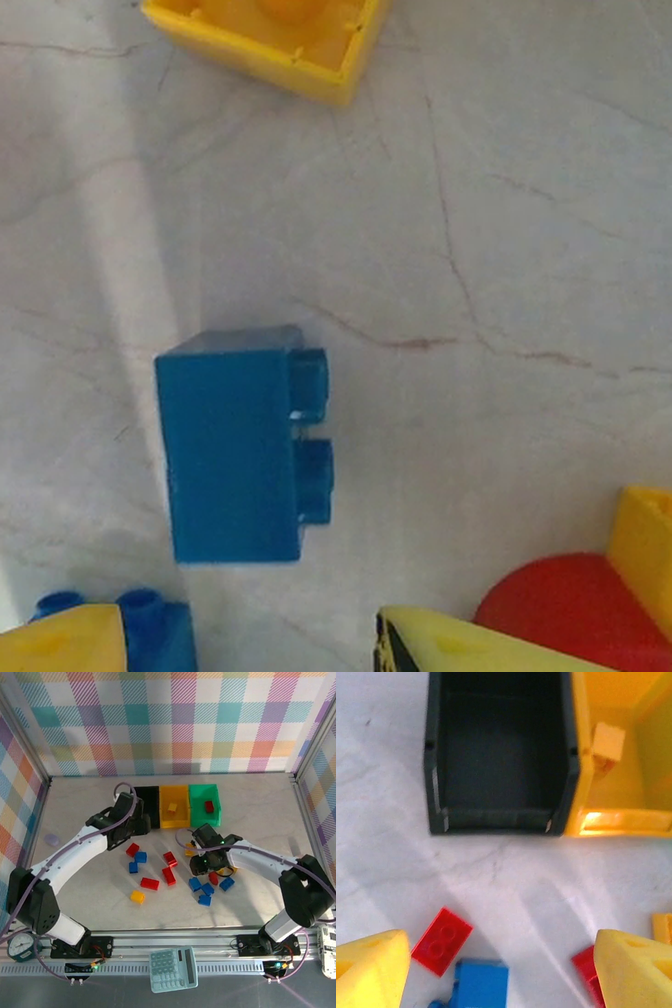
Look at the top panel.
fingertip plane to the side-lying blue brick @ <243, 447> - 2.0 centimeters
